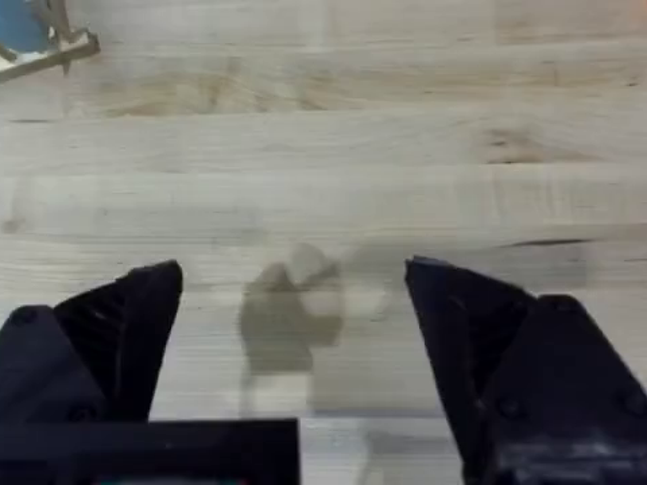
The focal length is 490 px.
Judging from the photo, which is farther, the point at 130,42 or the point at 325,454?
the point at 130,42

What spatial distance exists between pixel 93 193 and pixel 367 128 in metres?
0.214

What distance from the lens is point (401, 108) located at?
370 millimetres

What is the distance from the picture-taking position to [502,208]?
14.20 inches

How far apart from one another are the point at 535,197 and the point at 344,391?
0.193m

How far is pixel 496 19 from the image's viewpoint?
0.376m

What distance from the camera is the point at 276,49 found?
0.377 meters

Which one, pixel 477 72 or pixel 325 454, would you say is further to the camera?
pixel 477 72

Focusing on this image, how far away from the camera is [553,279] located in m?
0.355

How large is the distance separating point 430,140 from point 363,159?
0.051 m

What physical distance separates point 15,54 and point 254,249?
0.783 feet

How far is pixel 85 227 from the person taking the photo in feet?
1.201

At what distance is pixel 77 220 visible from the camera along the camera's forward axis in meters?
0.367

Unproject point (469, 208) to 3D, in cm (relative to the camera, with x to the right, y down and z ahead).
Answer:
(10.4, -2.5, 36.1)

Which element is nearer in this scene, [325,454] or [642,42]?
[325,454]

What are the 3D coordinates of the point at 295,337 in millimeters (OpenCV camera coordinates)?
(-20, 68, 355)

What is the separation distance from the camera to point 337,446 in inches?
13.67

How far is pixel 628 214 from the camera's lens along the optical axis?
358 mm

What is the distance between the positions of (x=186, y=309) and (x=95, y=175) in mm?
127

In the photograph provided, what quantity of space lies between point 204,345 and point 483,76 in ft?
0.937

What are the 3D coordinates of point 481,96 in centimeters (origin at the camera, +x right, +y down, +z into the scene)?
(11.6, -10.8, 37.0)
